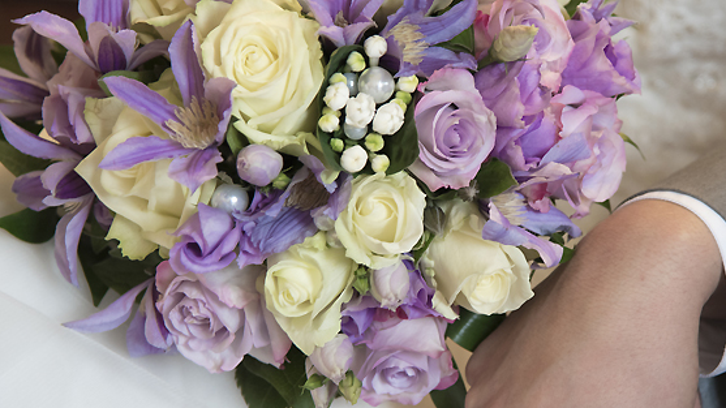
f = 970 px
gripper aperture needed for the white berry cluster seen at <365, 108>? 2.9 cm
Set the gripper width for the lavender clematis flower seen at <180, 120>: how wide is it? 5.2 cm
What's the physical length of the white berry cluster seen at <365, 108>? 4.8 cm
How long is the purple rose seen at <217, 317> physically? 5.6 cm
